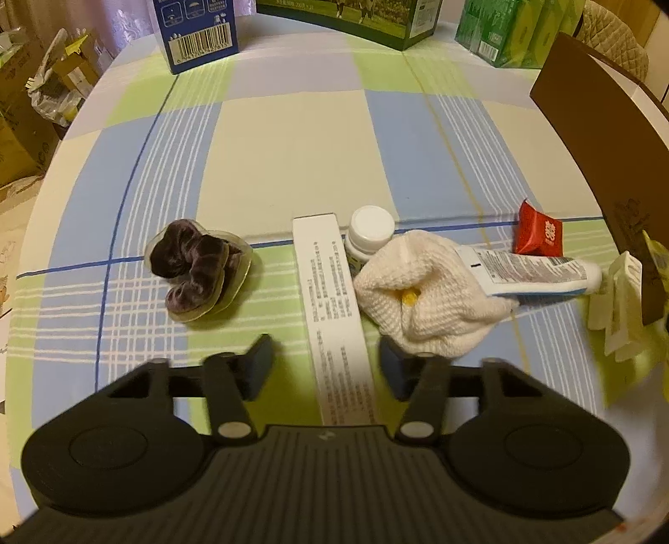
Looking at this photo, what's the depth of the spot at pixel 116,242, in centimeters? Answer in a sentence.
Answer:
The image puts the spot at pixel 116,242 at a depth of 20.4 cm.
Range to the spot at pixel 293,27, in centimeters? Answer in a sentence.
Answer:
From the lens, the spot at pixel 293,27 is about 36.6 cm away.
nearer the camera? the spot at pixel 244,243 or the spot at pixel 361,137
Answer in a sentence.
Answer:
In the depth comparison of the spot at pixel 244,243 and the spot at pixel 361,137, the closer one is the spot at pixel 244,243.
Does the camera see the spot at pixel 376,227 from a shorter distance than the spot at pixel 578,222?
Answer:
yes
I'd like the distance from the camera to the spot at pixel 473,317. Use centimeters. Answer in a sentence.
Answer:
The z-distance from the camera to the spot at pixel 473,317 is 14.3 cm.
